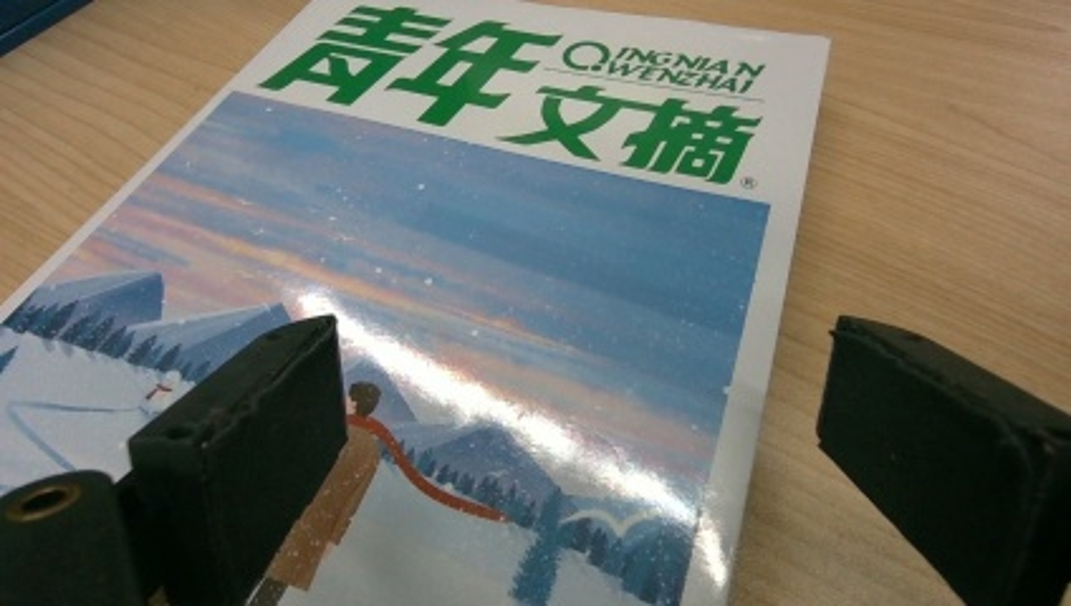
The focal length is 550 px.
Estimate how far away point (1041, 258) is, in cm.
14.6
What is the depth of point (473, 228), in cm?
14.2
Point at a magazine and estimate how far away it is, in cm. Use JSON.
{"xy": [493, 178], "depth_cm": 15.1}
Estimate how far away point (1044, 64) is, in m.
0.184
